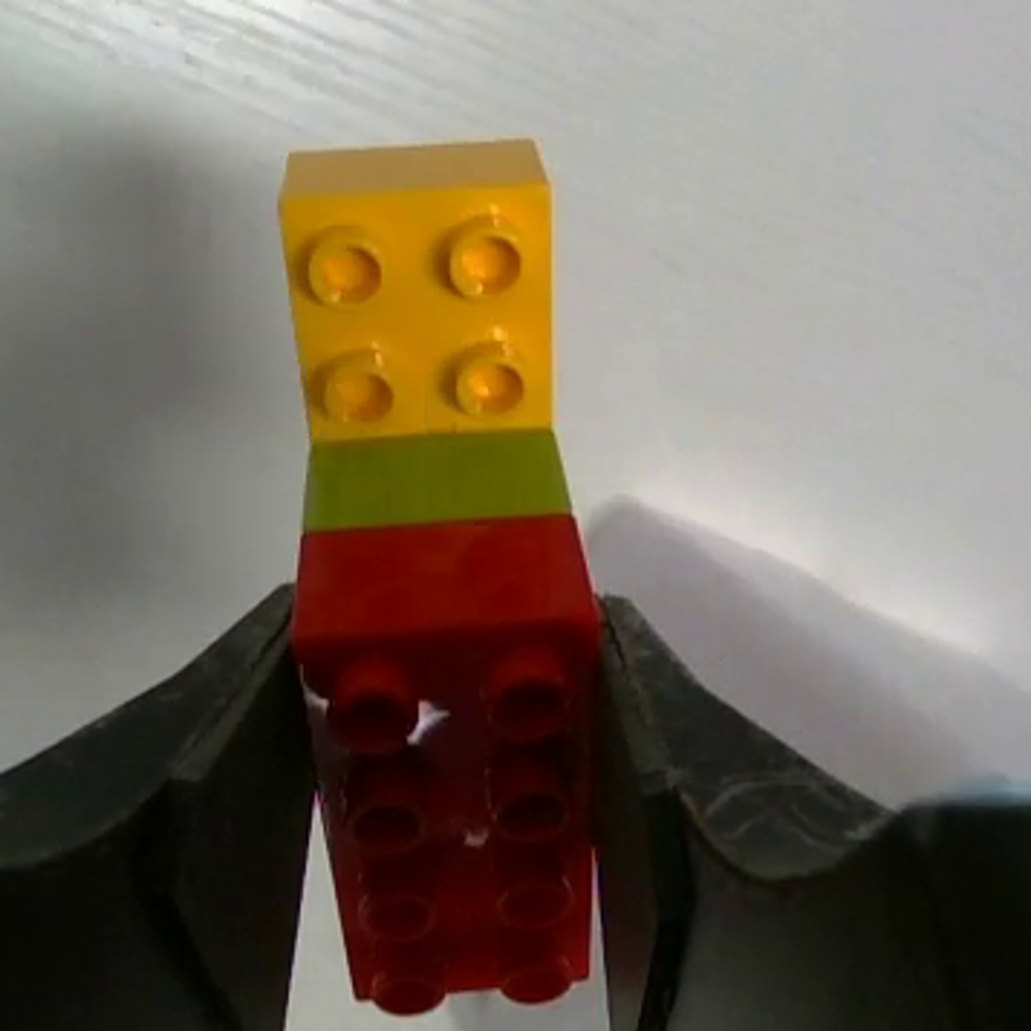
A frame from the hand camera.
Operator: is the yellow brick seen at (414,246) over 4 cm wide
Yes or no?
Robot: No.
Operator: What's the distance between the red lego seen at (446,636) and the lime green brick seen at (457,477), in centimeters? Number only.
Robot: 2.4
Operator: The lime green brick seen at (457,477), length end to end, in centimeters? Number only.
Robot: 3.0
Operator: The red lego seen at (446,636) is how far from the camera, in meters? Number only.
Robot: 0.118
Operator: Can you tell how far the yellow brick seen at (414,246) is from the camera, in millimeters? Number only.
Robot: 129
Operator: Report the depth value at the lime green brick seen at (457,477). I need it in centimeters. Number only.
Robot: 13.6
